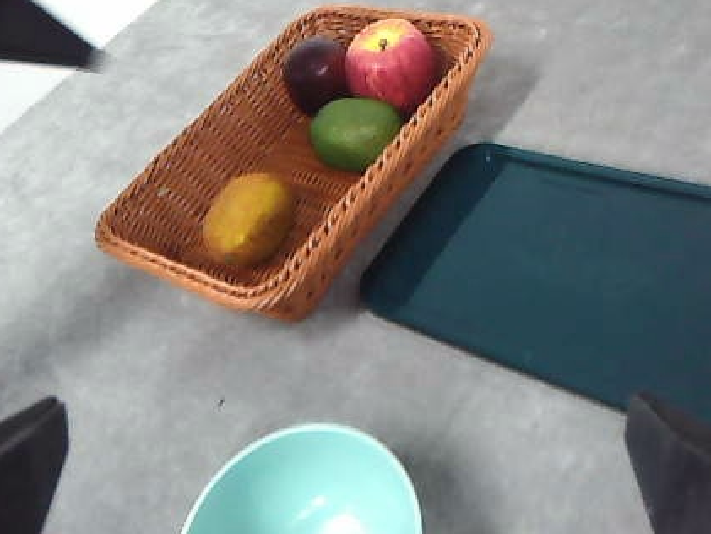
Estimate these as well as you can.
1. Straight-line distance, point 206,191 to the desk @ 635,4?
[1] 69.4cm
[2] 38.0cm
2
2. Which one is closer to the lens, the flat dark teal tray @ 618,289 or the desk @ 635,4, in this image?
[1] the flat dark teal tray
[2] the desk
1
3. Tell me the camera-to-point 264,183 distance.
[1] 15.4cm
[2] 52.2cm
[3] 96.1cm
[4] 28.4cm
2
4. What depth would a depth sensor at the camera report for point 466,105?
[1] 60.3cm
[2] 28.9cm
1
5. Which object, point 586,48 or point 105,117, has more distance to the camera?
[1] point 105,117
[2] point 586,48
1
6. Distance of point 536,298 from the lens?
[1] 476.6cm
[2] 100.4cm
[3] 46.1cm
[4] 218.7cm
3
